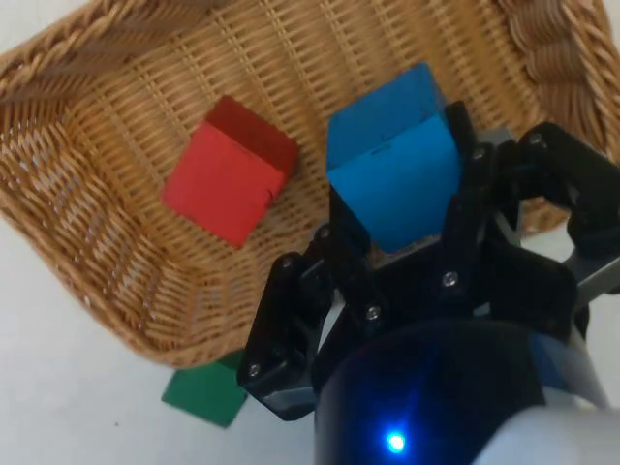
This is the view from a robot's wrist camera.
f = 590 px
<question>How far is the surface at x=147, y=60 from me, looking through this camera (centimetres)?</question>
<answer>31.6 centimetres</answer>
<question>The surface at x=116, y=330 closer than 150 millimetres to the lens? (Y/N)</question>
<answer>N</answer>
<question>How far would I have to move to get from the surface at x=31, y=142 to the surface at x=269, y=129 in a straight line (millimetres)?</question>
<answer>130 millimetres</answer>
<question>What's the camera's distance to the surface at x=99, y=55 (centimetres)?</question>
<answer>29.9 centimetres</answer>
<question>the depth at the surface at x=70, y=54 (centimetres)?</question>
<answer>28.4 centimetres</answer>
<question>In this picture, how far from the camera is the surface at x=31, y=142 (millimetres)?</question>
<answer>322 millimetres</answer>
